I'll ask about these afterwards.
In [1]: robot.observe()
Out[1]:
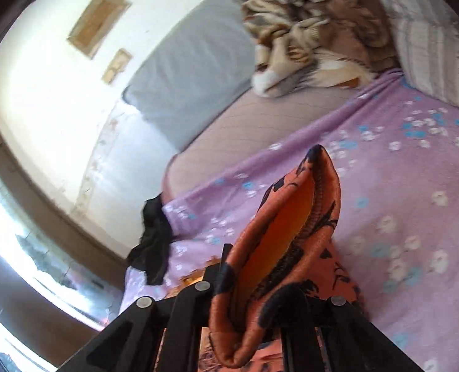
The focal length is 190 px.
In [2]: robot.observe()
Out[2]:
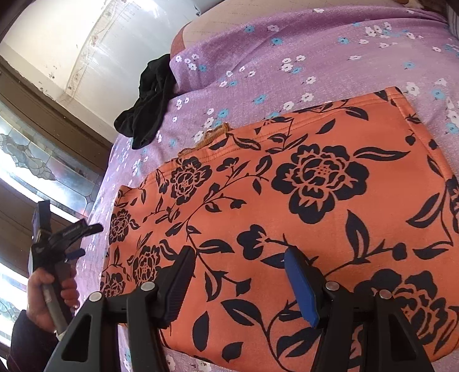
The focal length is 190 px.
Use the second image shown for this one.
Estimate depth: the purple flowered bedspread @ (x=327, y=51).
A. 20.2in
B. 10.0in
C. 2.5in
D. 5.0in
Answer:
B
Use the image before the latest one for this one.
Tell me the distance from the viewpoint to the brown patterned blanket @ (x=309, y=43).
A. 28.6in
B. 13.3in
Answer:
B
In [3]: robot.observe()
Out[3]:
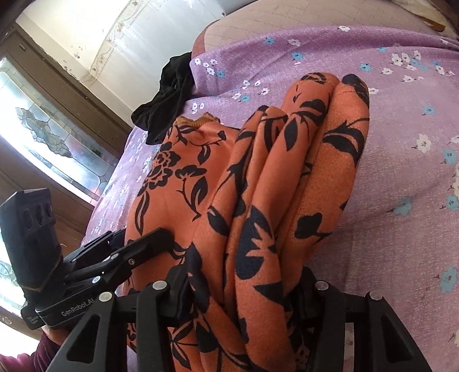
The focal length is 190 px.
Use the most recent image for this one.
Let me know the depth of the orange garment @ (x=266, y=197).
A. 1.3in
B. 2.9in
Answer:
B
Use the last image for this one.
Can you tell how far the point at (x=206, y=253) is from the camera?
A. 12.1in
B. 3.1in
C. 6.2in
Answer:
B
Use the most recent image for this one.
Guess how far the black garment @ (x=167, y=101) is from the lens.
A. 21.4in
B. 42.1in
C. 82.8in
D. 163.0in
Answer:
A
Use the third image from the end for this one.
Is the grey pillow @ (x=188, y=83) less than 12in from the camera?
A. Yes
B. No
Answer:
B
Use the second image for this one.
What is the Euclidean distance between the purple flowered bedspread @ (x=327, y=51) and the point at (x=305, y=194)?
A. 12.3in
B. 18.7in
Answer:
A
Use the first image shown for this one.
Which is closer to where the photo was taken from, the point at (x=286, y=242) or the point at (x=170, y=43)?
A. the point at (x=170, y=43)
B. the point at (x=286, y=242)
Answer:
B
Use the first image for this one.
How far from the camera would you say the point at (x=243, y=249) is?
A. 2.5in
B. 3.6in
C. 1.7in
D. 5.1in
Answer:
A
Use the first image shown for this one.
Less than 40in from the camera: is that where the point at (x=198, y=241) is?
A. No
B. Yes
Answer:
B
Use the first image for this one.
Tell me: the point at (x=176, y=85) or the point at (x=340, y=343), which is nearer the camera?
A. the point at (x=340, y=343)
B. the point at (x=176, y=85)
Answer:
A
